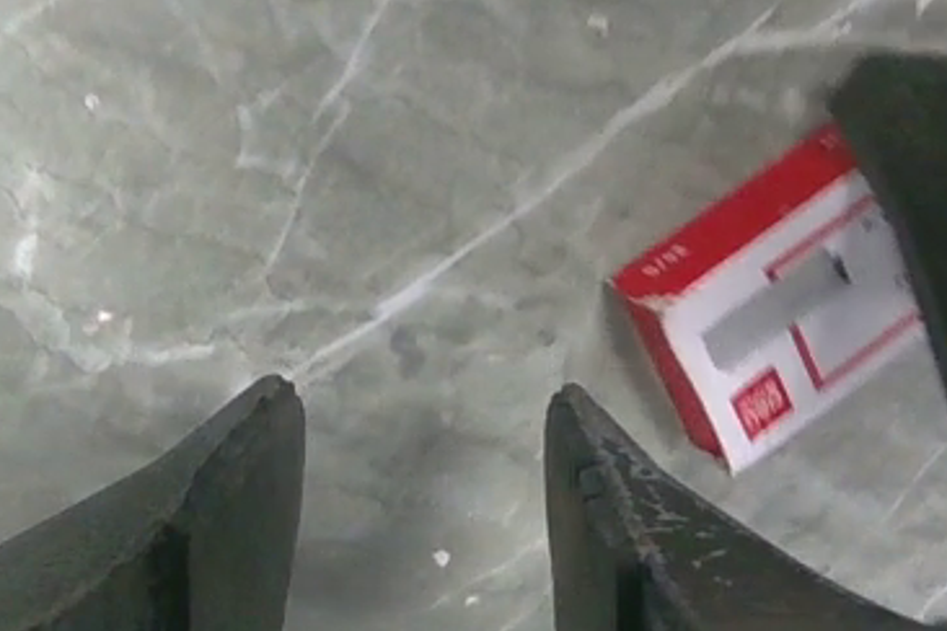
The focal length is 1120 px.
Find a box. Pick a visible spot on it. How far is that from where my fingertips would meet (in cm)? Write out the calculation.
Where the fingertips would meet: at (419, 402), depth: about 14.9 cm
Box: at (769, 290), depth: about 18.8 cm
Ahead = object depth - fingertip depth = 18.8 - 14.9 = 3.9 cm
Right of the fingertips: about 5.7 cm
Down from the fingertips: about -1.4 cm
Total distance = sqrt(ahead^2 + right^2 + down^2) = sqrt(3.9^2 + 5.7^2 + (-1.4)^2) = 7.0 cm
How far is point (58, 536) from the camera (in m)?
0.09
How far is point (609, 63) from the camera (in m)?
0.18
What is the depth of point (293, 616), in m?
0.18
